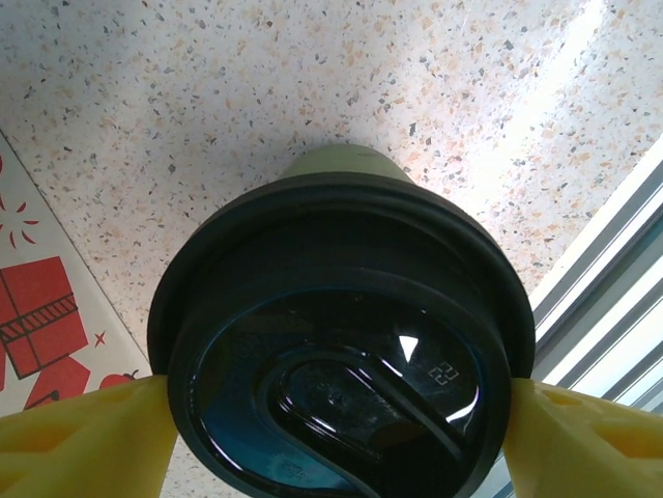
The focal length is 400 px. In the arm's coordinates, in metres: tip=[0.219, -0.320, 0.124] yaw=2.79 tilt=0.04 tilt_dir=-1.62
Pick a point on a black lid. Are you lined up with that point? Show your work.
Black lid: pixel (342, 311)
Going straight down, the gripper lands at: (336, 396)
Error right in the image ≈ 0.001 m
Error up in the image ≈ 0.027 m
Image right, in the arm's axes = (cos(yaw), sin(yaw)) = (cos(2.79), sin(2.79)) = (-0.939, 0.344)
Image up, in the arm's axes = (-sin(yaw), cos(yaw)) = (-0.344, -0.939)
Move = error right * image right + error up * image up = 0.001 * (-0.939, 0.344) + 0.027 * (-0.344, -0.939) = (-0.010, -0.025) m
New position = tip + move = (0.219, -0.320) + (-0.010, -0.025) = (0.209, -0.345) m
Distance to move = sqrt((-0.010)^2 + (-0.025)^2) = 0.027 m
Lined up (within 0.02 m)? 0.027 >= 0.02, so no
